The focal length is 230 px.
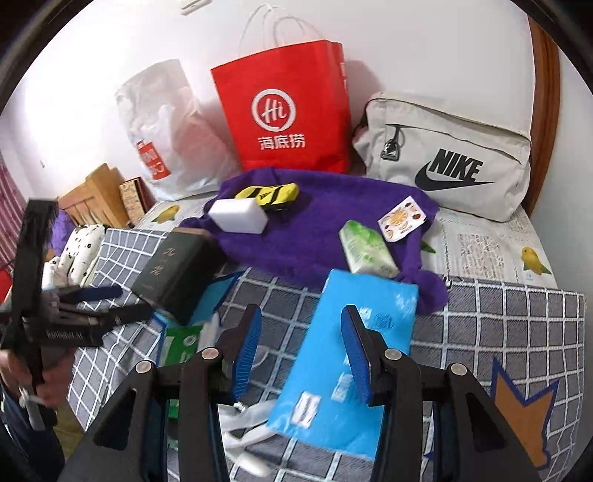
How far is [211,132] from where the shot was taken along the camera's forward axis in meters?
0.425

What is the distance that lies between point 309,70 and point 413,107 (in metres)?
0.178

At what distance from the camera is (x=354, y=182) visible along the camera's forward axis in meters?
0.371

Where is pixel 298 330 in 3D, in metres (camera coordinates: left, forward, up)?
(0.002, 0.240, -0.085)

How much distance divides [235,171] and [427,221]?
1.357 ft

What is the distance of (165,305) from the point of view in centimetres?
22.6

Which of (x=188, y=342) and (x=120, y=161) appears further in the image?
(x=120, y=161)

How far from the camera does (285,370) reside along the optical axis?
0.691 feet

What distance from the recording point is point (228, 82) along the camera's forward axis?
1.065ft

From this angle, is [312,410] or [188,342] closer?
[312,410]

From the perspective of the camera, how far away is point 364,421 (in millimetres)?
121

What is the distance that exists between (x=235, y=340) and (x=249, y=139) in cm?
42.8

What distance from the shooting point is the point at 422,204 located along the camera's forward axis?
1.008 ft

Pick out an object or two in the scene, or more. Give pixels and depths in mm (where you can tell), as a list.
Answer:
- green tissue pack (365, 250): 237 mm
- white plastic bag (167, 130): 340 mm
- bed (500, 319)
- red paper bag (285, 111): 345 mm
- yellow-and-black pouch (271, 195): 381 mm
- grey zipped bag (445, 156): 284 mm

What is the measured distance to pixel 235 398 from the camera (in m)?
0.065

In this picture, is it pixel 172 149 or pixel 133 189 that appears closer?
pixel 172 149

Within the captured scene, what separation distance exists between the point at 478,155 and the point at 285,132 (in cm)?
34.0

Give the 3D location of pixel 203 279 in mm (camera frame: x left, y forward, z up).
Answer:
(132, 289, -36)
